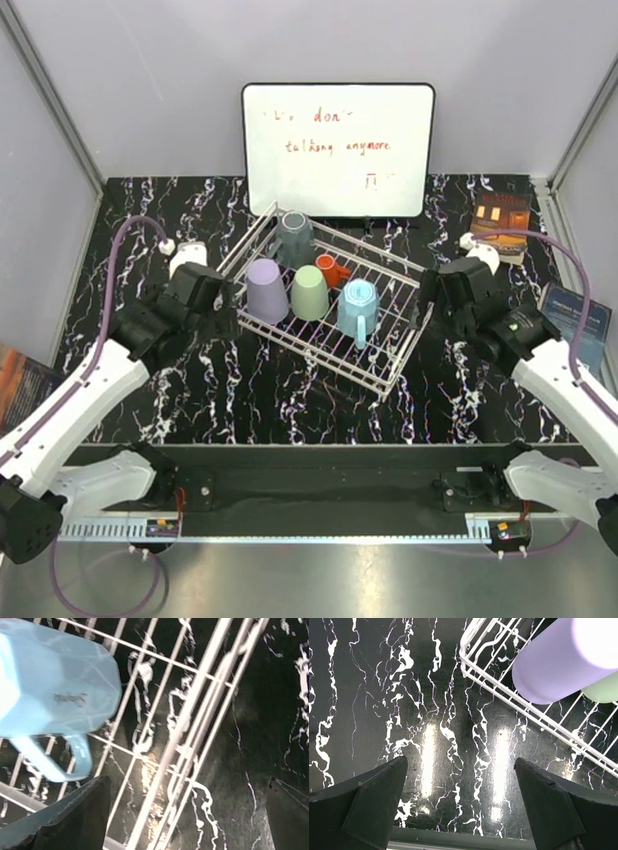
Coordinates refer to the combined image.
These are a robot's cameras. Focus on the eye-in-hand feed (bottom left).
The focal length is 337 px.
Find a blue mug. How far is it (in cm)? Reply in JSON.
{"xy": [15, 680], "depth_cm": 18.1}
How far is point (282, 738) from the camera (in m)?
0.30
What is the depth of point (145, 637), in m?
0.32
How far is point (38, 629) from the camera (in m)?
0.21
